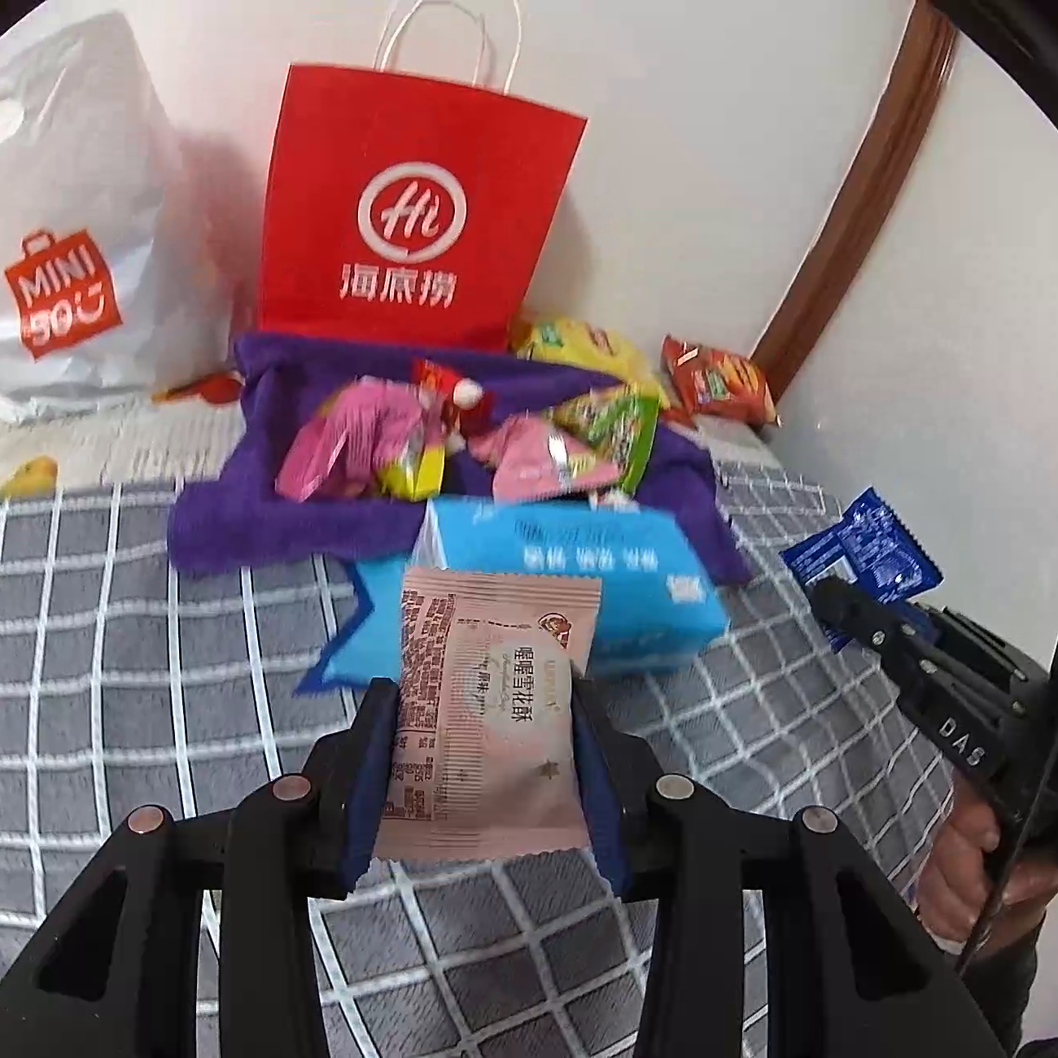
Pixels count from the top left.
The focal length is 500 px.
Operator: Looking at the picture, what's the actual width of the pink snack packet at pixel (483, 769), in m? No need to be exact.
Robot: 0.04
